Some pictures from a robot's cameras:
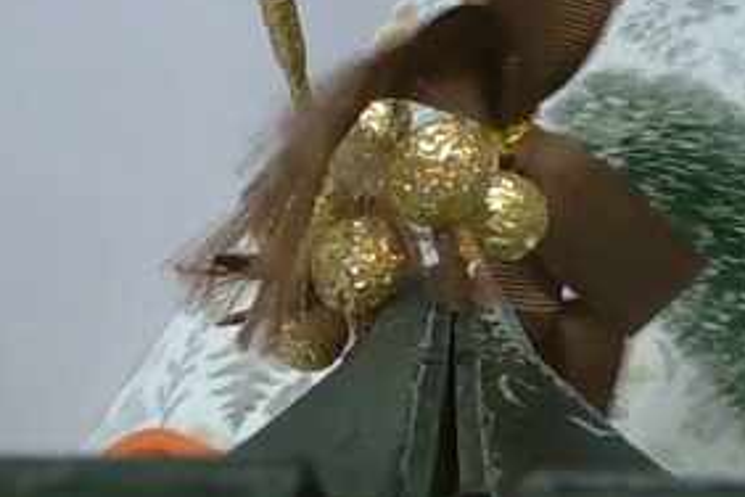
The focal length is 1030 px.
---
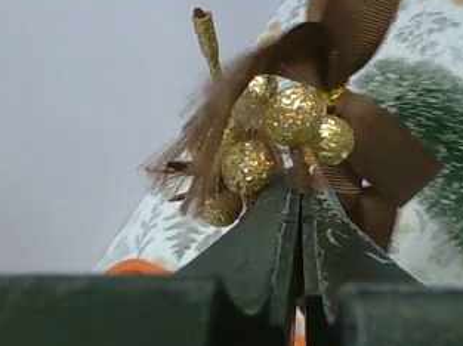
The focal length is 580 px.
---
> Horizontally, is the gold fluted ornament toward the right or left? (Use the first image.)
right
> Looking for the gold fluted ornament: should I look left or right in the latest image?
right
